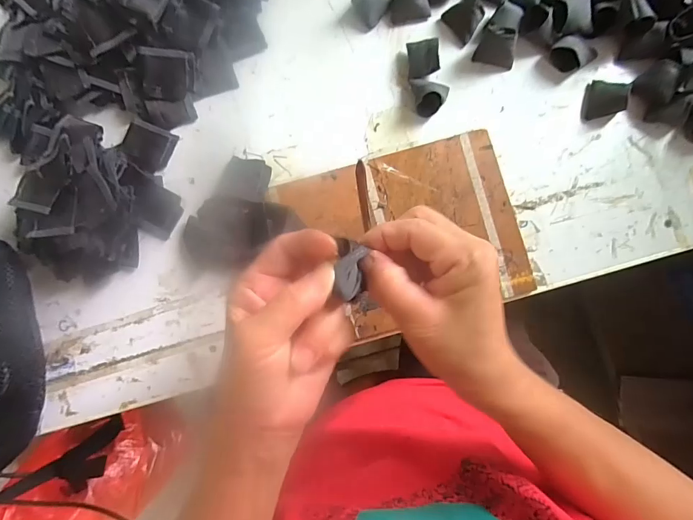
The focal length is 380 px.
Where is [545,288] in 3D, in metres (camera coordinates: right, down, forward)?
(0.205, 0.030, 0.395)

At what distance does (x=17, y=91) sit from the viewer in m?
0.419

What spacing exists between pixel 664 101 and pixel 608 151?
67mm

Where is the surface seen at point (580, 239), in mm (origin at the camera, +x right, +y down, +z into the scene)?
(244, -21, 401)

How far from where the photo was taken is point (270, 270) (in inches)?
8.63

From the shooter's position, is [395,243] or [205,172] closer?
[395,243]

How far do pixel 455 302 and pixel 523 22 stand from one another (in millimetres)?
378

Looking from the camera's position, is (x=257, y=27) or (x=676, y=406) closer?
(x=257, y=27)

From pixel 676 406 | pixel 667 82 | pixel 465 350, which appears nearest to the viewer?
pixel 465 350

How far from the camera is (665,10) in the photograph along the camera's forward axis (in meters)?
0.416

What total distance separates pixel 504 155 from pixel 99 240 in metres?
0.432

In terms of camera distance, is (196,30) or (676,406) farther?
(676,406)

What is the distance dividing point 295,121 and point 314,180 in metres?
0.078

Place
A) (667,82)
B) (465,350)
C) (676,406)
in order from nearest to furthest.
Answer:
1. (465,350)
2. (667,82)
3. (676,406)

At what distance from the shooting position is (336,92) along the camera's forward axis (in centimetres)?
43.1

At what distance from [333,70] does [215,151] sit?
0.528ft

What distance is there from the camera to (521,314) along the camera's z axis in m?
1.168

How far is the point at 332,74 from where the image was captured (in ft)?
1.423

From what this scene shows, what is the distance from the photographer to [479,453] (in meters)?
0.272

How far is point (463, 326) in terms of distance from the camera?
0.192 meters

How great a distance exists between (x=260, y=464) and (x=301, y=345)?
7.3 centimetres

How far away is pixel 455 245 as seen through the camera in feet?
0.633

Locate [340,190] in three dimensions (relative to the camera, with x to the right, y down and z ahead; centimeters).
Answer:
(-0.7, -7.4, 40.4)
